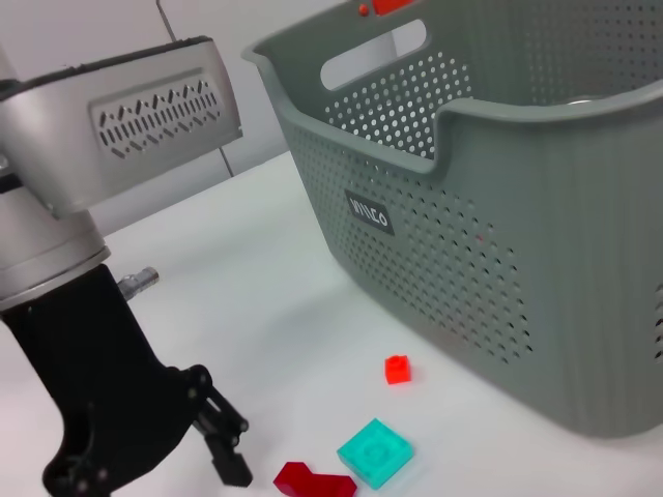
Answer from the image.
Input: Width across the teal block located at 376,452, please.
Output: 32 millimeters
Input: how far between the teal block located at 376,452 and the small red block located at 397,367
Output: 64 millimeters
Input: What depth does the camera see the grey-green storage bin at?
Output: 280 millimeters
